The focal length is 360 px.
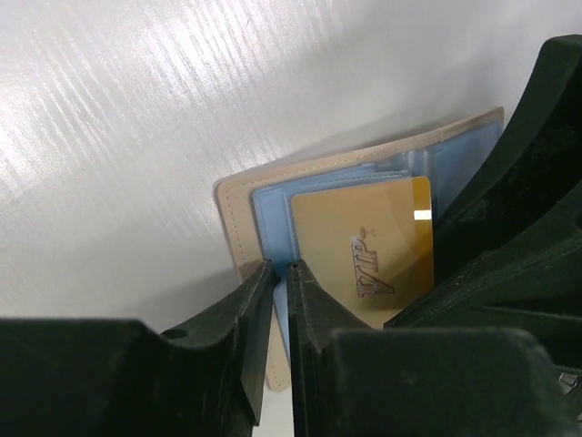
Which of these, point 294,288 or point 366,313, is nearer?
point 294,288

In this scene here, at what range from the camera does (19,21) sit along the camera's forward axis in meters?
0.103

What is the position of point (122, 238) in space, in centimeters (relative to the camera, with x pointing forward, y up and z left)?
(12.6, -0.5, 6.1)

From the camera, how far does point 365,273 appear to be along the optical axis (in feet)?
0.480

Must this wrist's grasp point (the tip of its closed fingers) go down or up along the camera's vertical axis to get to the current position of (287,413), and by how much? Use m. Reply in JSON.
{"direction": "down", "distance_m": 0.077}

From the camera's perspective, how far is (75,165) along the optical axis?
4.54 inches

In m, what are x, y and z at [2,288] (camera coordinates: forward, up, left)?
(0.113, -0.021, 0.093)

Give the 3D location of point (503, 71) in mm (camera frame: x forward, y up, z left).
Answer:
(203, 87, -121)

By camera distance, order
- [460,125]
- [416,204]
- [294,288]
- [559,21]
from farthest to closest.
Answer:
1. [559,21]
2. [460,125]
3. [416,204]
4. [294,288]

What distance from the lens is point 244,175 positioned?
0.142 m

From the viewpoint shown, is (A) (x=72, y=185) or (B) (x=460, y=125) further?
(B) (x=460, y=125)

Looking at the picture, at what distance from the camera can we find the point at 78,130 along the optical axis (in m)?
0.114

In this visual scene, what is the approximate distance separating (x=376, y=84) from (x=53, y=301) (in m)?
0.157

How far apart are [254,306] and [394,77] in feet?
0.423

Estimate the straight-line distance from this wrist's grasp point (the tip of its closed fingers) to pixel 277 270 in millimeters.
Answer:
2

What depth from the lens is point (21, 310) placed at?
11.6 centimetres

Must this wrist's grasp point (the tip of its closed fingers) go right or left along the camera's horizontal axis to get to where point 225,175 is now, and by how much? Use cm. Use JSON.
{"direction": "left", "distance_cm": 2.0}

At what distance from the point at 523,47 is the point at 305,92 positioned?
15.0 cm

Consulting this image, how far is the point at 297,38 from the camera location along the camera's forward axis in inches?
5.60

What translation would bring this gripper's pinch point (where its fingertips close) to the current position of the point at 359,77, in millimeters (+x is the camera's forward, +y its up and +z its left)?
(10, 84, -36)

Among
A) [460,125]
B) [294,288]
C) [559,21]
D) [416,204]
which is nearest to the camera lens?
[294,288]

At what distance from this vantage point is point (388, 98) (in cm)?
16.9

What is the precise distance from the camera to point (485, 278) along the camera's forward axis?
116 millimetres

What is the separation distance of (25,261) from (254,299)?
0.077 meters

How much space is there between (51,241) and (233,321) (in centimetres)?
7.6

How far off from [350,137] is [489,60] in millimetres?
103

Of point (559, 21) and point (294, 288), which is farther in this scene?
point (559, 21)
